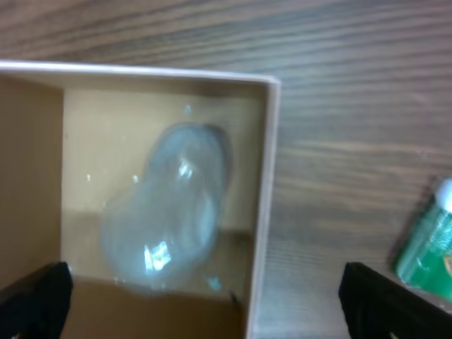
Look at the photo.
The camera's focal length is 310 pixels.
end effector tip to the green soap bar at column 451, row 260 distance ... 23 centimetres
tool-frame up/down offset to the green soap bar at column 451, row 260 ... down by 8 centimetres
